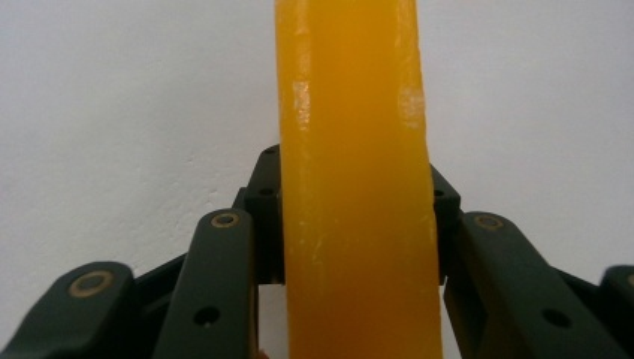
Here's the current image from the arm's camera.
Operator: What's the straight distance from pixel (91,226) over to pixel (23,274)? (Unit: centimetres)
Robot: Measured point to point, pixel (91,226) and pixel (23,274) are 3.0 centimetres apart.
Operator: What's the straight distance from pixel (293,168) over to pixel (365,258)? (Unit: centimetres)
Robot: Measured point to point, pixel (293,168) and pixel (365,258) are 2.6 centimetres apart.
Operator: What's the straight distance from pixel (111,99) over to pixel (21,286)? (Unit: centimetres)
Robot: Measured point to point, pixel (111,99) and pixel (21,286) are 7.8 centimetres apart.
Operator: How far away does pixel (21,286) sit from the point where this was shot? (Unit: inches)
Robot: From where the picture was taken, pixel (21,286) is about 4.8 inches away.
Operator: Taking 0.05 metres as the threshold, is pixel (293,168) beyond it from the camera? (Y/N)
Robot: Y
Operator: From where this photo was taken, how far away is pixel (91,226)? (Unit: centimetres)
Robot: Along the camera's viewing axis, pixel (91,226) is 12.5 centimetres out.
